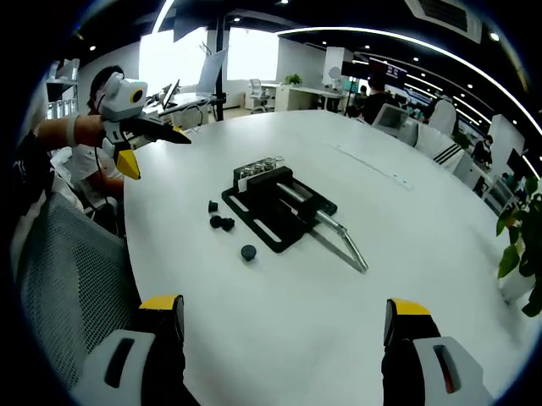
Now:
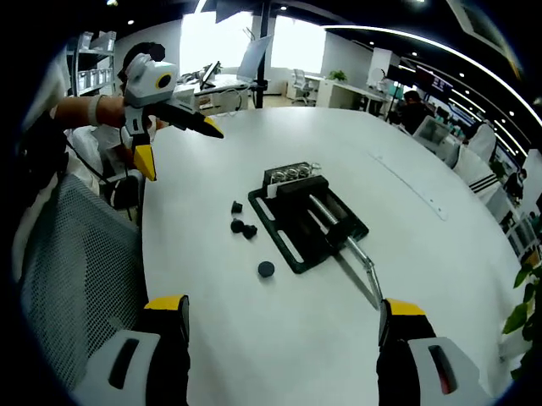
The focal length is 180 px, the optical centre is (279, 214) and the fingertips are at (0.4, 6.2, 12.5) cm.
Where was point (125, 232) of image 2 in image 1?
[111, 244]
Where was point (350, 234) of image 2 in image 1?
[319, 208]
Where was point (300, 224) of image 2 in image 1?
[272, 209]
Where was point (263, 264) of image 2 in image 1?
[245, 248]
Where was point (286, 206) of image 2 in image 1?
[258, 198]
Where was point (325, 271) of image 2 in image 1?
[303, 246]
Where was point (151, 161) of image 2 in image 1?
[134, 162]
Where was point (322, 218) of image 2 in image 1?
[291, 201]
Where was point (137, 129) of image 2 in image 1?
[118, 139]
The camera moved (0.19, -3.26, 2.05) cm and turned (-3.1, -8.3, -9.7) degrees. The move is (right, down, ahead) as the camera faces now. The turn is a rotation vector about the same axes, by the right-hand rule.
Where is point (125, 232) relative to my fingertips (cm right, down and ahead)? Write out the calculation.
Match in image 1: (111, 244)
Lens distortion: too large to triangulate
Estimated depth ≈ 20.2 cm
Right of the camera ≈ -23.9 cm
Down from the camera ≈ 2.8 cm
Offset = (right, down, depth) - fingertips = (-23.9, 2.8, 20.2) - (0.4, 6.2, 12.5) = (-24.3, -3.4, 7.7) cm
Would the fingertips close on that exact spot? no
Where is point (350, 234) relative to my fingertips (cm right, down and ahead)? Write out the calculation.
Match in image 1: (319, 208)
Lens distortion: small
Without the rotation = (319, 208) rotated by (3.1, 8.3, 9.7) degrees = (349, 207)
Shift in y = 207 - 234 = -27 px
Pixels from centre = 207 - 214 = -7 px
Depth = (focal length * move down - pixels from centre * move ahead) / shift = (180 * (-3.26) - (-7) * 2.05) / (-27) = (-586.8 - (-14.35)) / (-27) = -572.45 / (-27) = 21.2 cm
Right of the camera ≈ 8.8 cm
Down from the camera ≈ 2.5 cm
Offset = (right, down, depth) - fingertips = (8.8, 2.5, 21.2) - (0.4, 6.2, 12.5) = (8.4, -3.7, 8.7) cm
Would the fingertips close on that exact spot? no
